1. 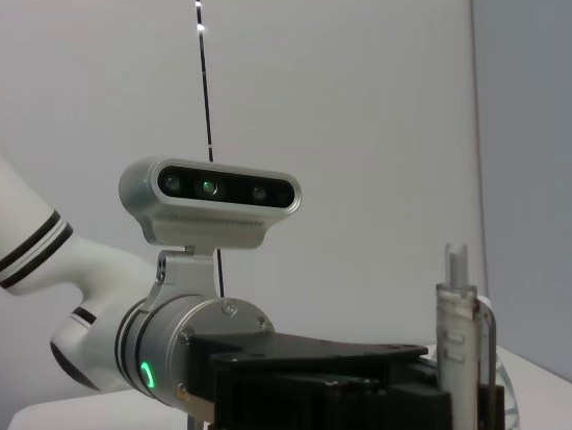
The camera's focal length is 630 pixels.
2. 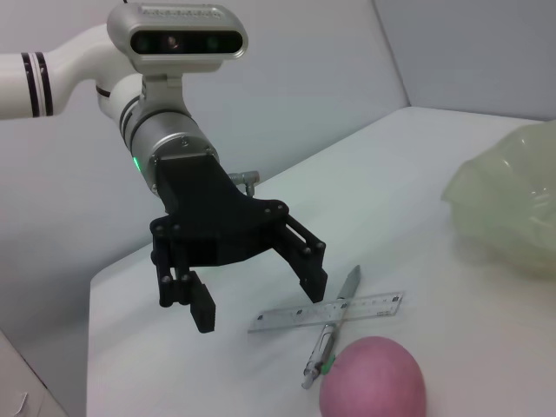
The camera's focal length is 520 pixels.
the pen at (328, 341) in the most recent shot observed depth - 0.42 metres.
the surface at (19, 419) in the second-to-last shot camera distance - 0.71 metres.
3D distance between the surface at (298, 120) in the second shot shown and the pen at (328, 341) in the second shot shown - 0.52 metres.
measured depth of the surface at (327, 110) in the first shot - 0.80 metres.
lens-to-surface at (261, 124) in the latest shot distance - 0.87 metres.
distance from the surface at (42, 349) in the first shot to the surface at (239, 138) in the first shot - 0.34 metres.
